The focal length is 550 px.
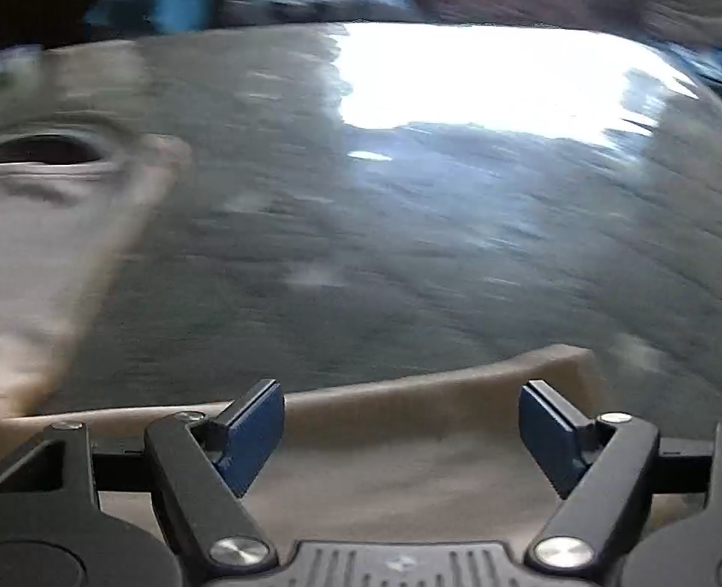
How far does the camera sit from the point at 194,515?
66mm

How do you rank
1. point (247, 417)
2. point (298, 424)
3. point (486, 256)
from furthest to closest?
point (486, 256), point (298, 424), point (247, 417)

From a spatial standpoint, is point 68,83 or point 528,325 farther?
point 68,83

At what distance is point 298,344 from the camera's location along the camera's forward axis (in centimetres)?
22.0

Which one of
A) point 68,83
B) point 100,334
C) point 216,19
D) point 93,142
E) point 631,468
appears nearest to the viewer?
point 631,468

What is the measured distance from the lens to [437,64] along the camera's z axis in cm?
44.0

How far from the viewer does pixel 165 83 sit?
1.409ft

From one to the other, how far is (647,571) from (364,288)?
19.9cm

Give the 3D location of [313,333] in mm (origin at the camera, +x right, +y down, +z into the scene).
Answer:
(-19, 16, 225)

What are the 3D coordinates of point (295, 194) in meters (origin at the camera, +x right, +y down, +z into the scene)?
(-0.036, -0.054, 0.298)

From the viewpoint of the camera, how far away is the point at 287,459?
183mm

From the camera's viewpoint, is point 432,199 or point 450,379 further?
point 432,199

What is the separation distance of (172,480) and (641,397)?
182 mm

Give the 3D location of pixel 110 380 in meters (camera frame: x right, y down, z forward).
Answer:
(-0.101, 0.036, 0.207)

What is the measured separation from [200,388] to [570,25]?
190.9cm

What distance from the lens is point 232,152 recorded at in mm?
334

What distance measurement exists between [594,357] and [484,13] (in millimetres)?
1743

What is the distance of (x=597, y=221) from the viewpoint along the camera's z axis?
0.278m

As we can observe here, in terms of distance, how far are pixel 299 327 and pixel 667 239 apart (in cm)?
19.8

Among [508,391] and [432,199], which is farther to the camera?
[432,199]

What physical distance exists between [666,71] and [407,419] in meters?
0.475

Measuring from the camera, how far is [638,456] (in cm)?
7.7

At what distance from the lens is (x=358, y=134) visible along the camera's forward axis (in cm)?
34.8
